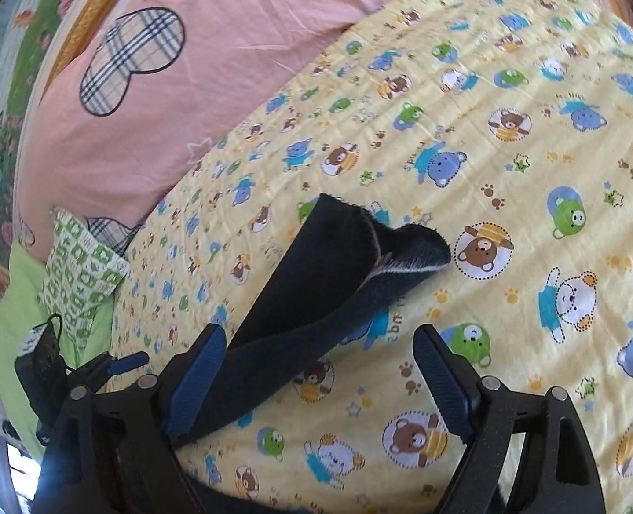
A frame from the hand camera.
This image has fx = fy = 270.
What's the camera depth reading for the spot at pixel [375, 468]?
a: 6.5 inches
b: 10.5 inches
c: 16.9 inches
d: 4.0 inches

d

Depth to the spot at pixel [264, 447], please.
a: 5.8 inches
b: 2.9 inches

a

Find the distance between the spot at pixel [395, 125] and the camera.
a: 10.1 inches
b: 7.2 inches

b

Guess how far the spot at pixel [404, 407] is from the lens.
a: 9.2 inches
b: 4.4 inches

b

Estimate how far the spot at pixel [356, 154] lies from the spot at pixel [404, 407] in the physical scene.
a: 6.8 inches
b: 18.9 inches
c: 31.3 inches
d: 11.4 inches

a

In terms of distance to the camera, which is greater: the spot at pixel [356, 154] or the spot at pixel [423, 301]?
a: the spot at pixel [356, 154]
b: the spot at pixel [423, 301]

a

